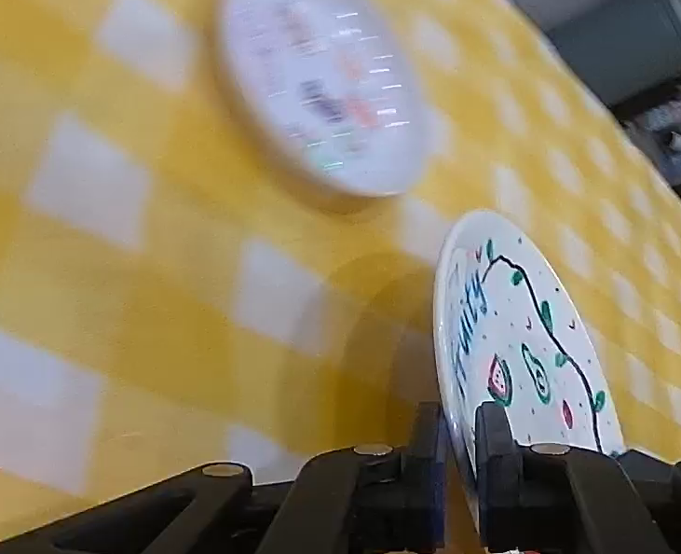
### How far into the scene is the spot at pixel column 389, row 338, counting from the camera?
21 cm

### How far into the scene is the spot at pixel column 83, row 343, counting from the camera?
14 cm

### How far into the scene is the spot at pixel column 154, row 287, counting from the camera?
16 cm

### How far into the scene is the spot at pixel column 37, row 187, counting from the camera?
14 cm

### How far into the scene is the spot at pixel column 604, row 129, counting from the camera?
45 cm

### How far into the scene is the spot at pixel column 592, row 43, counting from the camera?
149 cm

